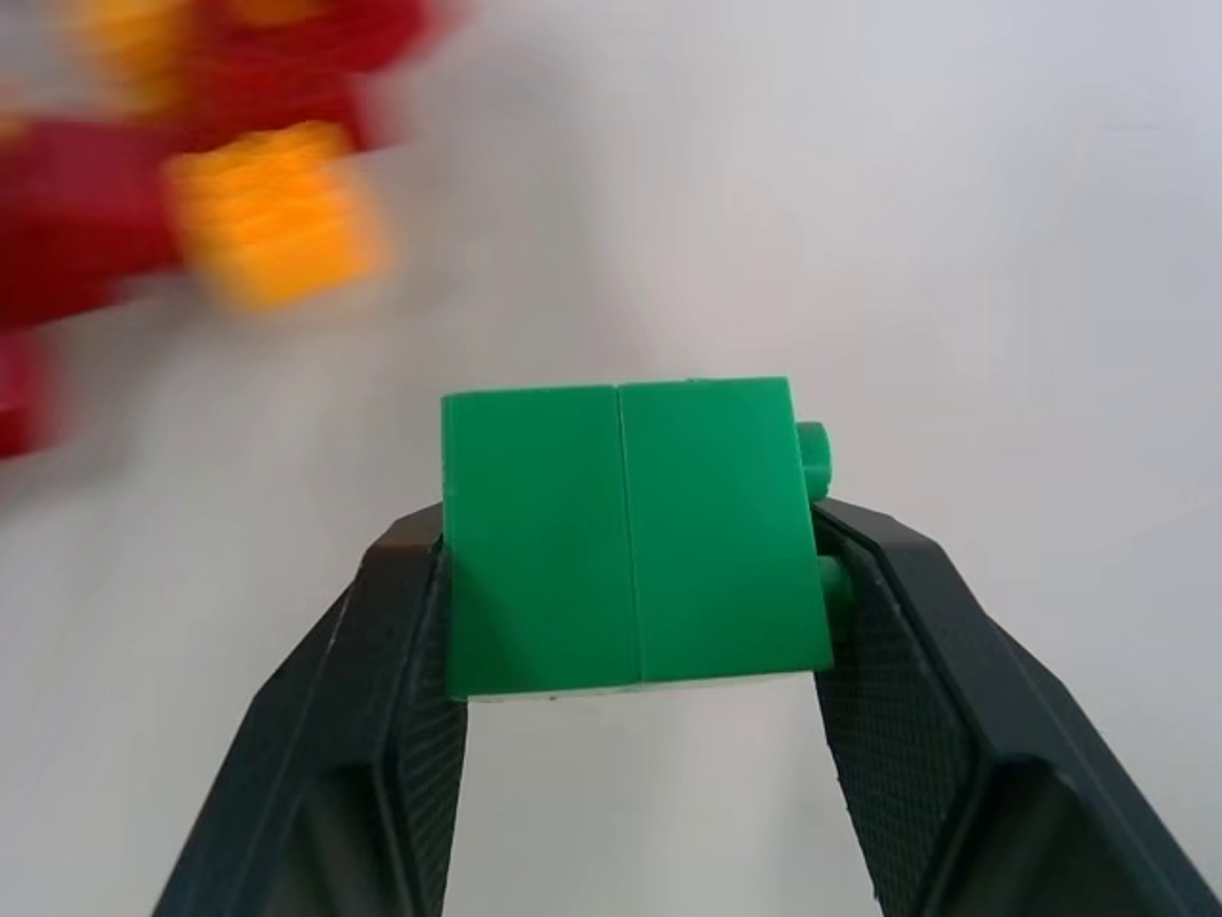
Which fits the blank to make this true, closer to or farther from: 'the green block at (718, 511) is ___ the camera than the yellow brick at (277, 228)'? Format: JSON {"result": "closer to"}
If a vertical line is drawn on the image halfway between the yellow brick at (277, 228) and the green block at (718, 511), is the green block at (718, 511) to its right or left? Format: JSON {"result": "right"}
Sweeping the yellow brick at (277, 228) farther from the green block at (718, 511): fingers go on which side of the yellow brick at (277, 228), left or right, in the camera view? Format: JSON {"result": "right"}
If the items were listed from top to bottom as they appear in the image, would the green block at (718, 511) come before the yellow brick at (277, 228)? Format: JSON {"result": "no"}
